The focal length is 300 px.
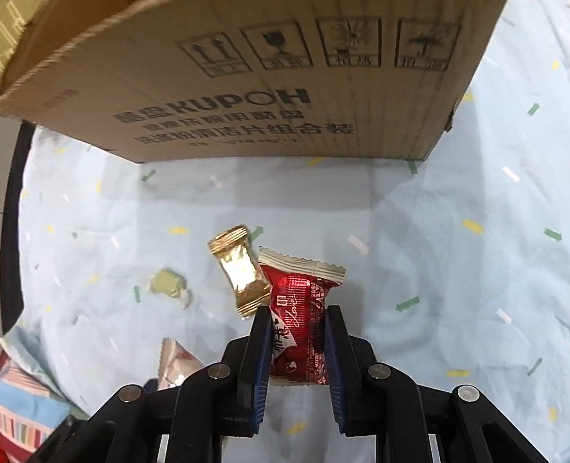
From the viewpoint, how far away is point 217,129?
15.2 cm

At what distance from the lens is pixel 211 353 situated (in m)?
0.20

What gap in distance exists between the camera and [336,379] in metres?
0.08

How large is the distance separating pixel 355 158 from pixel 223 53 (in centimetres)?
12.4

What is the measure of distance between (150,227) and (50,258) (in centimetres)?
17.9

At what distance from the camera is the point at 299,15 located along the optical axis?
63 millimetres

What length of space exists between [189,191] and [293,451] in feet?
0.70

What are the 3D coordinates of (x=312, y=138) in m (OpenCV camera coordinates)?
(0.015, -0.050, 0.156)

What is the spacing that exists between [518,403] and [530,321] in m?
0.06

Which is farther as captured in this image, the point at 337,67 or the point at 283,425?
the point at 283,425

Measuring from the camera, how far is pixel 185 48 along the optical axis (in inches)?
3.06

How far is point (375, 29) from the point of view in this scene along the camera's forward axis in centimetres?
6.4

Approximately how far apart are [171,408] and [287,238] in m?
0.14

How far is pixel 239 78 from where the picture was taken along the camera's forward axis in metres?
0.10

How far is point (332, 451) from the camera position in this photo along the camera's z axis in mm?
172

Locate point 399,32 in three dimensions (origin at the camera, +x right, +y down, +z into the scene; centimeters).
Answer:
(3.0, -5.4, 6.3)

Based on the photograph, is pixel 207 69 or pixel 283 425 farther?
pixel 283 425

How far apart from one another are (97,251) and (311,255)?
20.5 centimetres

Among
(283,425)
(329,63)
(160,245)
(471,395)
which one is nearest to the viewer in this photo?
(471,395)

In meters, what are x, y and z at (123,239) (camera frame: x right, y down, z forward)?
(-0.143, 0.007, 0.237)

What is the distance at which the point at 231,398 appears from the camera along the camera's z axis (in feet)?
0.23

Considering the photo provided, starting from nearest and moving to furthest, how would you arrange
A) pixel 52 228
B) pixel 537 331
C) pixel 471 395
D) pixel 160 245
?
pixel 471 395 < pixel 537 331 < pixel 160 245 < pixel 52 228

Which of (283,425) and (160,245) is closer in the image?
(283,425)
